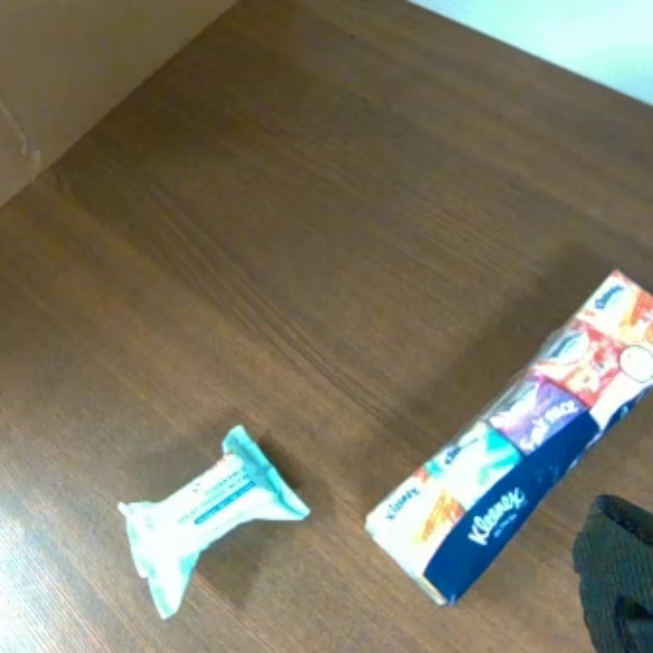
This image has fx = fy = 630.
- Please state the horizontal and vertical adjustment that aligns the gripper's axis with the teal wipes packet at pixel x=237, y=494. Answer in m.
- left 0.026 m, then down 0.233 m
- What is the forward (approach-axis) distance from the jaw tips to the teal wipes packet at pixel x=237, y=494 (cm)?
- 26.6 cm
